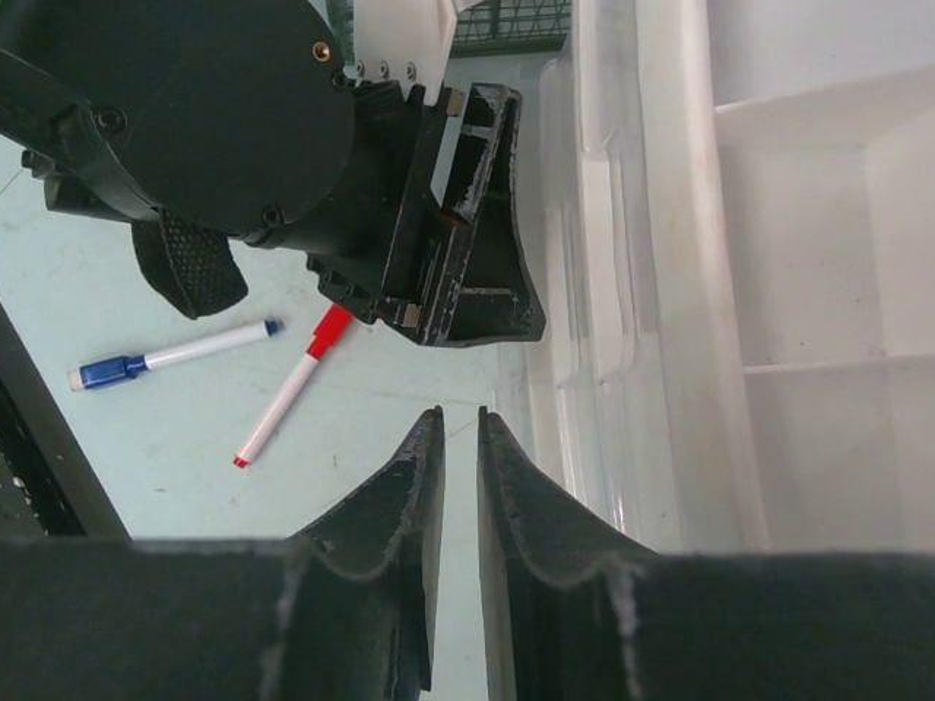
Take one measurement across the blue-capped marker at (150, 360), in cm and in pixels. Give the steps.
Real span ≈ 11.3 cm
Edge pixels: (71, 382), (281, 325)
Span in pixels = √((281 − 71)² + (382 − 325)²) = 218 px
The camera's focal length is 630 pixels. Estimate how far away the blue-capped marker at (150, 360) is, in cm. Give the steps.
Distance from the camera = focal length × real span ÷ span in pixels = 630 × 11.3 ÷ 218 = 32.7 cm
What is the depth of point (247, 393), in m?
0.350
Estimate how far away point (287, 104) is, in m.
0.148
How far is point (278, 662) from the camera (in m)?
0.030
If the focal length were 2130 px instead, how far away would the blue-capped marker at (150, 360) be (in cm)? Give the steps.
Distance from the camera = focal length × real span ÷ span in pixels = 2130 × 11.3 ÷ 218 = 110.4 cm
